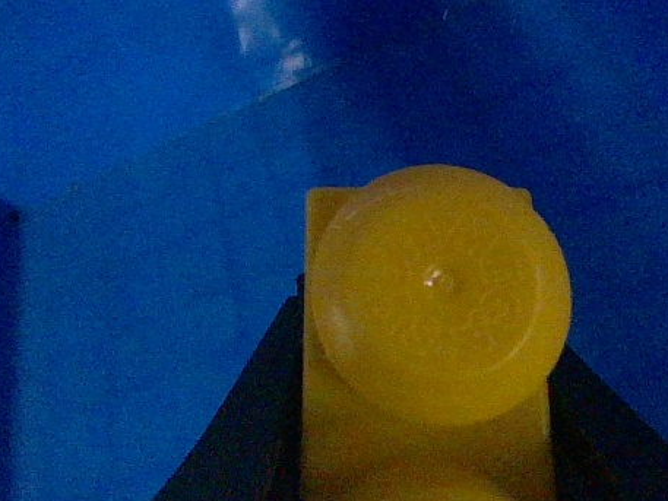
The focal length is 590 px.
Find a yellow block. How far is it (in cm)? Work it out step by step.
Position in the image: (440, 298)
Endpoints: (304, 344), (561, 348)
Apparent span = √((561 − 304)² + (348 − 344)²) = 257 px
Actual span ≈ 3.0 cm
Depth = focal length × actual span ÷ apparent span = 590 × 3.0 ÷ 257 = 6.9 cm
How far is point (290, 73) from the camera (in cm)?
28.0
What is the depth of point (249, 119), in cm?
28.4
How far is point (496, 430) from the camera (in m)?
0.070
